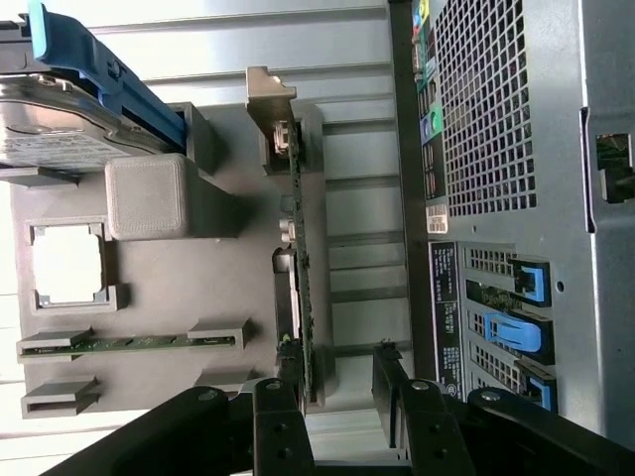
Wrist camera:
(1) distance camera the gpu at 299,248
Solution: 20.3 cm
(2) Ranking the hard drive at 61,124 and the RAM stick at 120,345 by distance from the camera, which comes out farther?
Solution: The RAM stick
(3) Depth to the spot at pixel 163,449, please.
Solution: 8.4 cm
(4) what depth is the CPU at 68,264 at
Solution: 25.4 cm
(5) How far are the hard drive at 61,124 and the spot at pixel 460,261 from each other?
Solution: 23.3 cm
(6) Check whether the distance from the camera to the spot at pixel 533,410 is below 13 cm. Return a boolean.
Solution: True
(7) between the tray at 227,288 and the spot at pixel 615,438 which is further from camera
Solution: The tray at 227,288
(8) Estimate the true distance between the gpu at 299,248 and the tray at 227,288.
Solution: 9.2 cm
